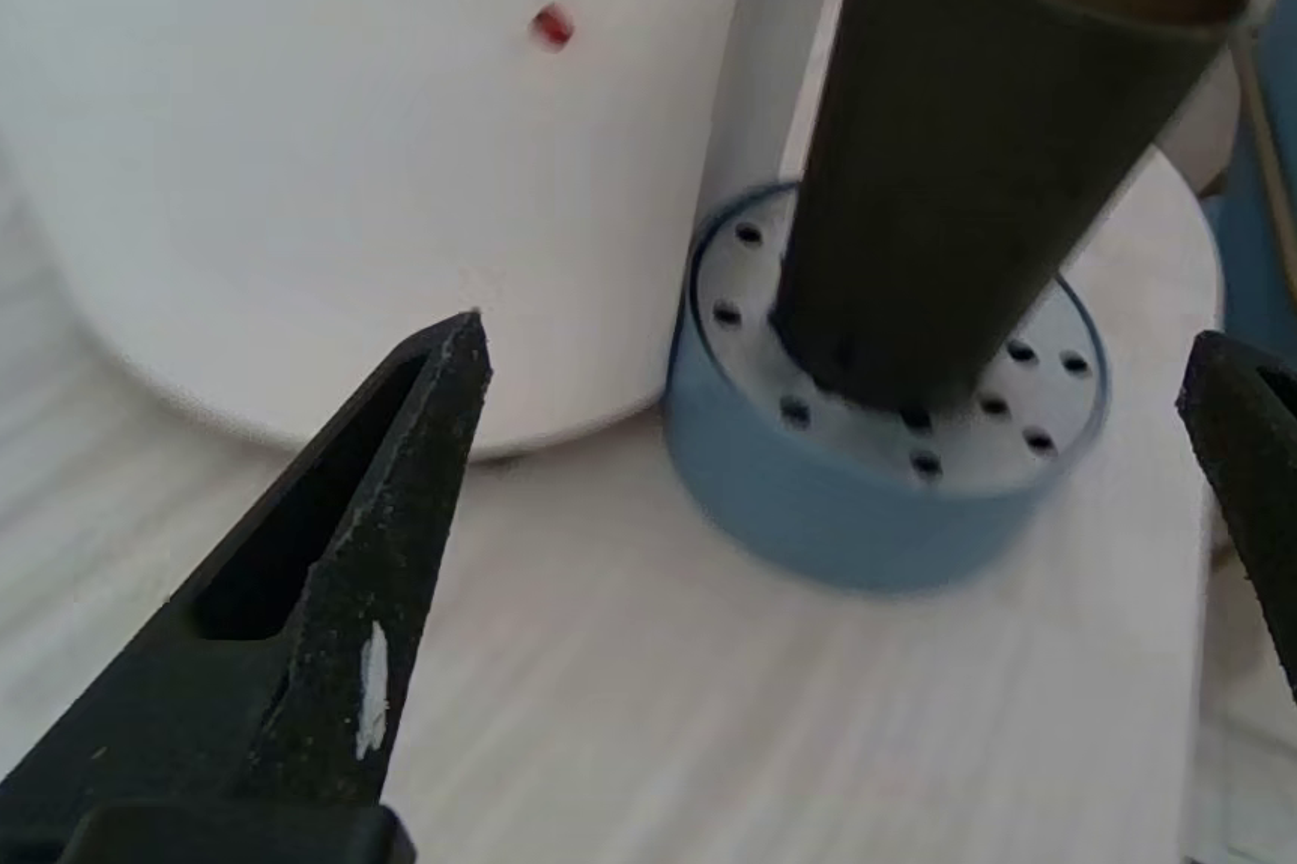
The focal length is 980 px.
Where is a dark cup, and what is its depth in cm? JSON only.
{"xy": [983, 75], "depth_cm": 17.8}
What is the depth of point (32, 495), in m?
0.249
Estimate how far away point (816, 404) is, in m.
0.250
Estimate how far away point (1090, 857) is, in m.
0.242
